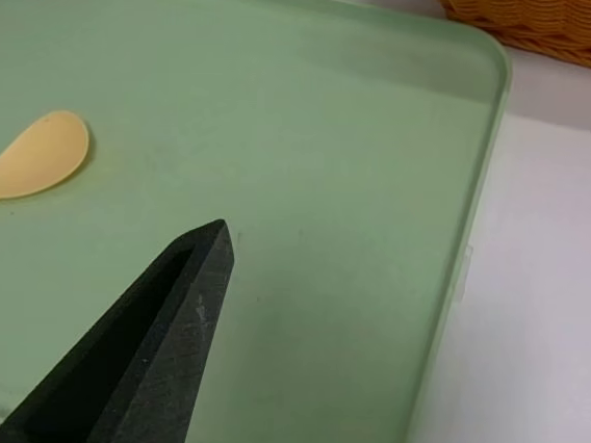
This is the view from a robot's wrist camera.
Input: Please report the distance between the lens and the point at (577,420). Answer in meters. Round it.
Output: Roughly 0.27m.
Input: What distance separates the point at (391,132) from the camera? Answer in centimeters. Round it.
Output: Roughly 36cm.
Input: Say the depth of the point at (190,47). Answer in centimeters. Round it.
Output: The depth is 41cm.
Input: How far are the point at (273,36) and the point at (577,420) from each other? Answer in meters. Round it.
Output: About 0.27m apart.
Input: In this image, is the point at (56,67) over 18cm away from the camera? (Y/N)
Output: Y
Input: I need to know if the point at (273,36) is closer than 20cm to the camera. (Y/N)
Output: N
